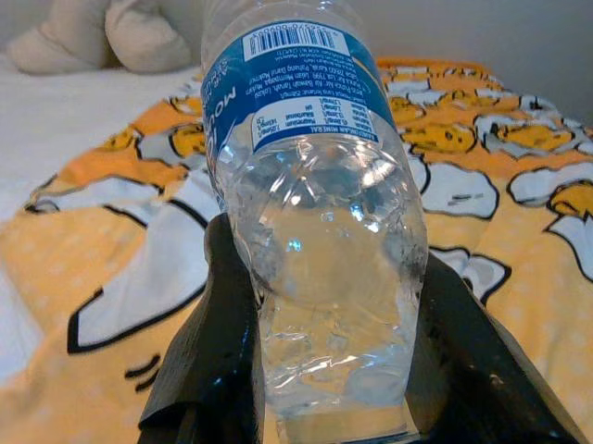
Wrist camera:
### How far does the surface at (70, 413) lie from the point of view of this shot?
The surface at (70, 413) lies at roughly 8 inches from the camera.

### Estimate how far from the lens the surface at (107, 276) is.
The z-distance from the camera to the surface at (107, 276) is 11 inches.

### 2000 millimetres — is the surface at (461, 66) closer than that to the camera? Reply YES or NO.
YES

